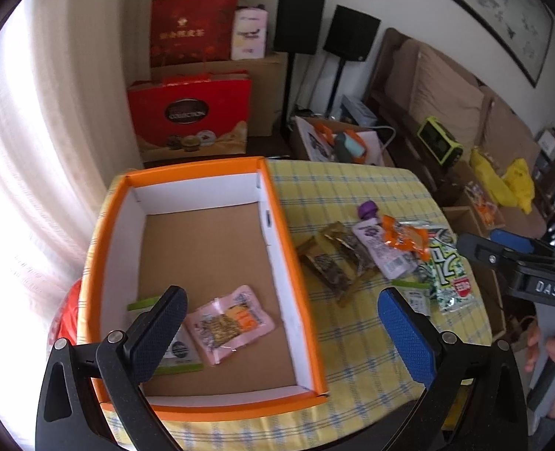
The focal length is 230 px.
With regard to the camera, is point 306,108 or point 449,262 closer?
point 449,262

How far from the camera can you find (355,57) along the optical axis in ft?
2.21

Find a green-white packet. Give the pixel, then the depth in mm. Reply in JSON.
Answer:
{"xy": [180, 351], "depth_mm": 180}

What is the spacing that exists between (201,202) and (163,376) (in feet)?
0.69

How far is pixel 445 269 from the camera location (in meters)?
0.26

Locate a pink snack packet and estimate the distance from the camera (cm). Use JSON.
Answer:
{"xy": [230, 323], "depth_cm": 20.6}

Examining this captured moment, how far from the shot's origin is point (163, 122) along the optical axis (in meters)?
0.49

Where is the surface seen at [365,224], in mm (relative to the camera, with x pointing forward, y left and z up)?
(303, -123, 1)

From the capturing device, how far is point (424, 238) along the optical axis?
28.3 cm

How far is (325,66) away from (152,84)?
2.466ft

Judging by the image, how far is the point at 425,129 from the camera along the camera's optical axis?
1.802ft

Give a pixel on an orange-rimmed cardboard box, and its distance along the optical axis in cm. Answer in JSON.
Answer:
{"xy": [284, 251], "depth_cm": 19.2}

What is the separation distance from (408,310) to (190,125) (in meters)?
0.61

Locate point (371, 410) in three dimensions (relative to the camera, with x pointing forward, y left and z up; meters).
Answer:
(0.166, -0.097, -0.195)

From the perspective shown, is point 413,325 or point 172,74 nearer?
point 413,325

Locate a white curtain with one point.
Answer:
[51, 133]

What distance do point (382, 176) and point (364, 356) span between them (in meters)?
0.32

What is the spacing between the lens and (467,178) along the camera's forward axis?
73.5 centimetres

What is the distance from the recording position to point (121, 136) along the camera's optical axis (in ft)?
1.18

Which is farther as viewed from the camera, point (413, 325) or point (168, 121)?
point (168, 121)

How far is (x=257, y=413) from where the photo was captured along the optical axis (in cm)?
11.2
